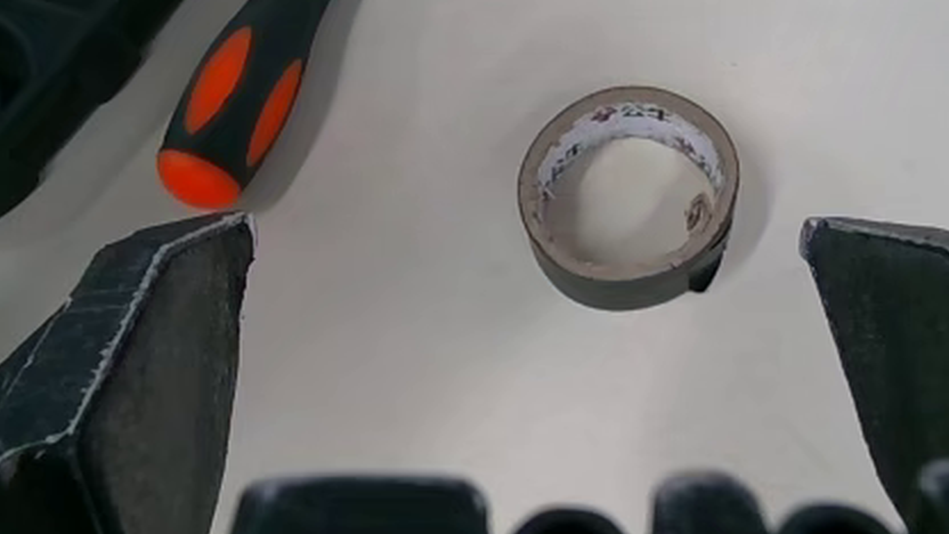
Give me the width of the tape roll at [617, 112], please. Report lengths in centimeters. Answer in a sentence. The real-world width of the tape roll at [617, 112] is close to 4.8 cm.
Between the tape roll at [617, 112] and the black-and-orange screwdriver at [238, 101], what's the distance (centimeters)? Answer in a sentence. The actual distance between the tape roll at [617, 112] and the black-and-orange screwdriver at [238, 101] is close to 9.5 cm.
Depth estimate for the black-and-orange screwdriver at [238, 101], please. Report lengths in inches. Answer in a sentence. From the viewpoint of this photo, the black-and-orange screwdriver at [238, 101] is 9.1 in away.
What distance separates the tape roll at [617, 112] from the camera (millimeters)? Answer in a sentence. Looking through the camera, the tape roll at [617, 112] is about 219 mm away.
